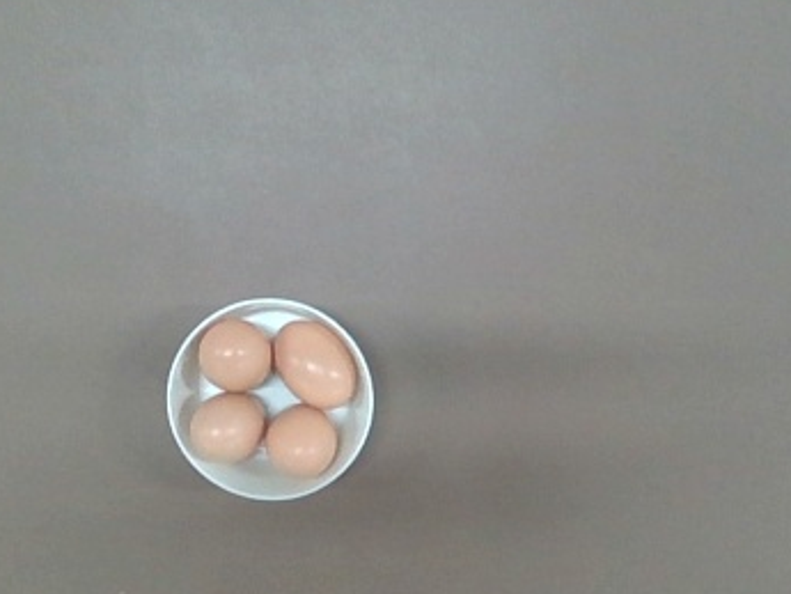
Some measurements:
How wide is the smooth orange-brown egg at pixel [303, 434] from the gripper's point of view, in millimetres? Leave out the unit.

40

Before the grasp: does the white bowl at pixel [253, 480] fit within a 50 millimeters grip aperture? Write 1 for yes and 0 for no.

0

